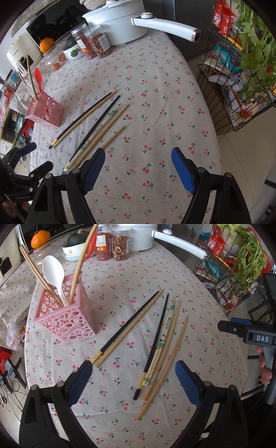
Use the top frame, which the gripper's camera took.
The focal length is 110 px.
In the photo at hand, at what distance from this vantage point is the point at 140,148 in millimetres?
185

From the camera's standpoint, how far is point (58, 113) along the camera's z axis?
238 mm

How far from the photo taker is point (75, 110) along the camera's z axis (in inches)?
9.81

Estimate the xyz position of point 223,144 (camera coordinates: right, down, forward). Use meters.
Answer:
(0.446, 0.120, 0.419)

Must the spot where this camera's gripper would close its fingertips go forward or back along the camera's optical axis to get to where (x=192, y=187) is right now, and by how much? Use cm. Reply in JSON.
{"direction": "back", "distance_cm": 7.1}

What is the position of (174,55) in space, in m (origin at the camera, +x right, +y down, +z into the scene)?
(0.104, -0.192, 0.256)

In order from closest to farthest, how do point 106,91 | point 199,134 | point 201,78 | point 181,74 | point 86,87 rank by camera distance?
1. point 199,134
2. point 181,74
3. point 106,91
4. point 86,87
5. point 201,78

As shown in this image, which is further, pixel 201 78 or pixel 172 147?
pixel 201 78

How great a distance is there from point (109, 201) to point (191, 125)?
0.689 feet

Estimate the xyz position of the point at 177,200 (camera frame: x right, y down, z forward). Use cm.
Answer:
(6.4, 13.3, 13.3)

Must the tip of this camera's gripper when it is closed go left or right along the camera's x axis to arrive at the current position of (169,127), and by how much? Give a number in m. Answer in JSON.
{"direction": "right", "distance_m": 0.053}

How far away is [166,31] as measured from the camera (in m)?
0.198

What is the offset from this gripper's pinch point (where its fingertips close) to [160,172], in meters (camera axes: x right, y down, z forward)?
(0.035, 0.049, 0.031)

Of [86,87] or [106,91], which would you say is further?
[86,87]

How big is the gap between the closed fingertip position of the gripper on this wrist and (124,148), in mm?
69

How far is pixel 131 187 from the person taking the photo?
15.8cm

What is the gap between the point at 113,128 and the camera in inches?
8.26

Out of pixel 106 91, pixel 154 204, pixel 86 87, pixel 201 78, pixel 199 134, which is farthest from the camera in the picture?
pixel 201 78

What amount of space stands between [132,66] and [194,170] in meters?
0.277

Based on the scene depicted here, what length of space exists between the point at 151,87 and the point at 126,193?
220 mm

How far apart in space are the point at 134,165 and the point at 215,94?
14.29 inches

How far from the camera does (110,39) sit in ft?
0.899

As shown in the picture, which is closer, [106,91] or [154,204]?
[154,204]

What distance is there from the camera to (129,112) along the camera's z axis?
217 millimetres

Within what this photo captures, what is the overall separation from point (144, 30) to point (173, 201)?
1.635 feet

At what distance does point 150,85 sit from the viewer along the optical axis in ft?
0.761

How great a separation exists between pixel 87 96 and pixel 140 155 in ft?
0.671
